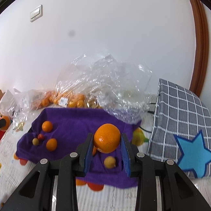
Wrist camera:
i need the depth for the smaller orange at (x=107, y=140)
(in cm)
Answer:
10
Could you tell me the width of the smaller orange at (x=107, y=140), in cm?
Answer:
3
